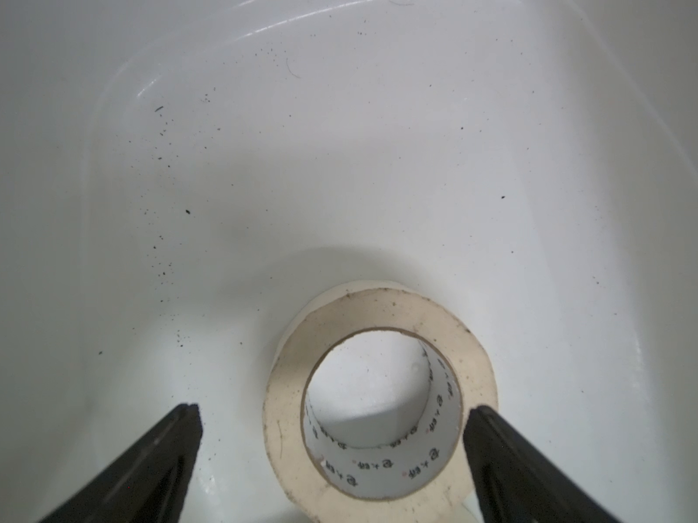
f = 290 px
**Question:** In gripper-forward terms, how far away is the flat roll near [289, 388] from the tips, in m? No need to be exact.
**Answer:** Roughly 0.03 meters.

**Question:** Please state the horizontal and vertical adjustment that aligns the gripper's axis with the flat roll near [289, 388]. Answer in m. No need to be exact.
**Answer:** Go 0.02 meters left and 0.03 meters down.

